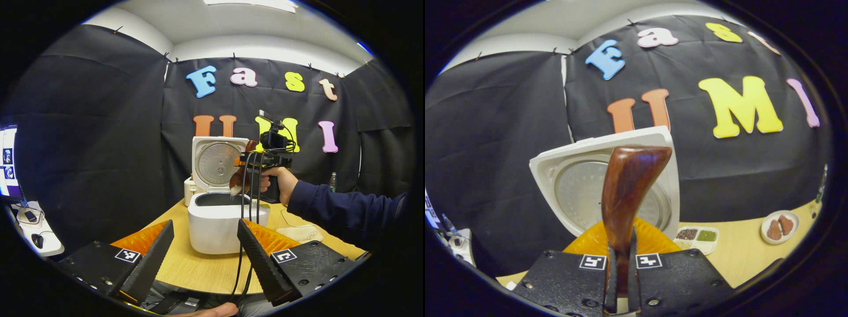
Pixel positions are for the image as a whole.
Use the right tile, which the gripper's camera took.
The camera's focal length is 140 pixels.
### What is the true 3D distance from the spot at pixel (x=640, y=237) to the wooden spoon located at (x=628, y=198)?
I'd say 5.5cm.

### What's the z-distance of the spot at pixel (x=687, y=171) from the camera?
56.6cm from the camera.

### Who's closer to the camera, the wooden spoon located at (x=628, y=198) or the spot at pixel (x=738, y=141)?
The wooden spoon located at (x=628, y=198) is in front.

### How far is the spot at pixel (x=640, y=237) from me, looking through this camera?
Somewhere near 9.9cm.

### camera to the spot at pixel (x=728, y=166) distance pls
Maybe 49.9cm.

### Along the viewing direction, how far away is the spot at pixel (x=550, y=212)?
Somewhere near 71.0cm.

